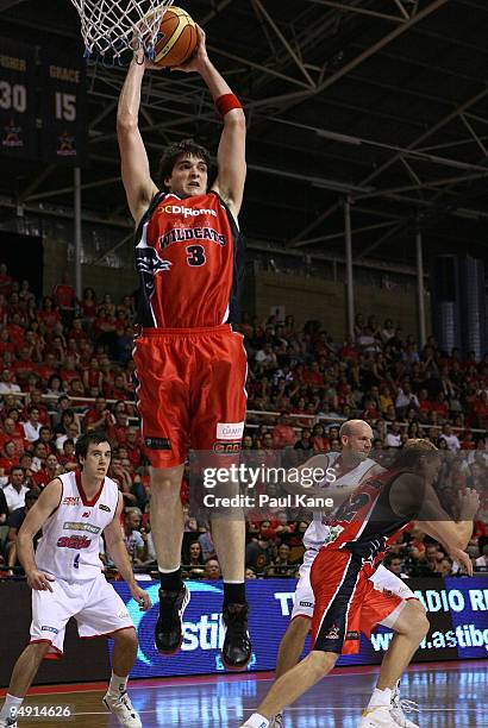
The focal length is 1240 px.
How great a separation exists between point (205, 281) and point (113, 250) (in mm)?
23271

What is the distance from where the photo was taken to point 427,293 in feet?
112

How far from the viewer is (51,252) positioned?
2769cm

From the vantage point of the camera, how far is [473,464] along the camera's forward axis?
73.6 feet

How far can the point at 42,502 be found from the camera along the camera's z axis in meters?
9.56

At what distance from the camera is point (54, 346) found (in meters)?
19.6

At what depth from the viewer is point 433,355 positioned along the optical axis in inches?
1085

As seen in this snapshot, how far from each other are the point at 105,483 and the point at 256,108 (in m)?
15.9

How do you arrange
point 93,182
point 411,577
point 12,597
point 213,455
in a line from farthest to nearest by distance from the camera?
point 93,182, point 411,577, point 12,597, point 213,455

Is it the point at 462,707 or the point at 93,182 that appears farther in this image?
the point at 93,182

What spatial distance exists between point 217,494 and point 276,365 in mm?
17240

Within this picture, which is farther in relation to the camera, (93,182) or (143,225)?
(93,182)

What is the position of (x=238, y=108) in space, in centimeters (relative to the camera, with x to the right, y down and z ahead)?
(-3, -137, 668)

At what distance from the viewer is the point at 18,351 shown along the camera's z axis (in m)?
19.2

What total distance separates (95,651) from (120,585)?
786 mm

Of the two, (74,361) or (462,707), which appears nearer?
(462,707)

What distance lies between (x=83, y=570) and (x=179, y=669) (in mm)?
4828

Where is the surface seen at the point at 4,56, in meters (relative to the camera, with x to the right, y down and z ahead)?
(-3.33, -4.28, 17.25)

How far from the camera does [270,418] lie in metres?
21.1

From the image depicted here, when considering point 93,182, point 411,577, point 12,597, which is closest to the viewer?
point 12,597

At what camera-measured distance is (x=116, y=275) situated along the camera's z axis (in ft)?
95.6

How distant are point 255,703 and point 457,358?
58.4 ft

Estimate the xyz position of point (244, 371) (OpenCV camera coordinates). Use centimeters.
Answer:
(0, 4, 646)
